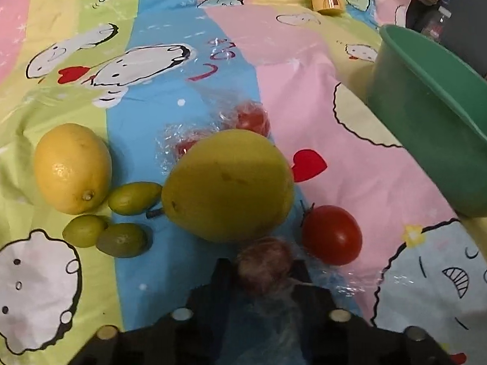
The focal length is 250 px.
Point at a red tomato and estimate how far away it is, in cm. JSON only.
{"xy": [331, 234], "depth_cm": 11.7}
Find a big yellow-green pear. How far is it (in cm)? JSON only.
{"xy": [229, 186], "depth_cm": 9.4}
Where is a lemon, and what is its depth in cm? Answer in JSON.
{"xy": [73, 167], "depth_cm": 10.7}
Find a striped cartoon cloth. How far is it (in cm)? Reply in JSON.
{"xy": [181, 58], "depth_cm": 20.4}
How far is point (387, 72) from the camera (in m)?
0.150
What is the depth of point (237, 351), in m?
0.108
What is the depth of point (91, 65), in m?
0.209
